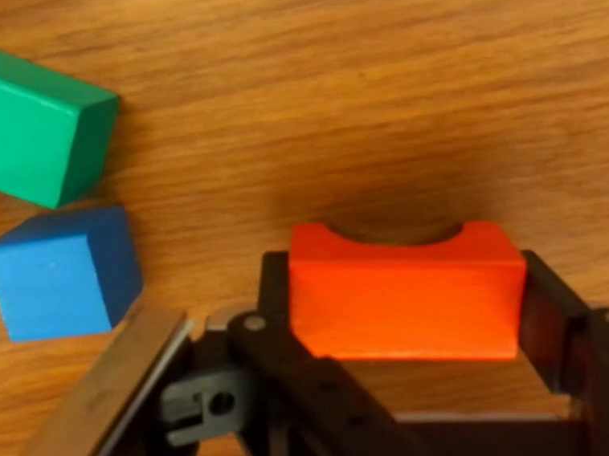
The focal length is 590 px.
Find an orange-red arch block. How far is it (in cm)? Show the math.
Pixel: (404, 312)
Edge pixels: (407, 246), (407, 360)
Size in the image = 360 - 246 = 114 px
Real size ≈ 3.0 cm
Depth = focal length · real size / size in the image = 590 · 3.0 / 114 = 15.5 cm
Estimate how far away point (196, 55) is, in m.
0.170
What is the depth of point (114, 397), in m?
0.097
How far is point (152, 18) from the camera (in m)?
0.167
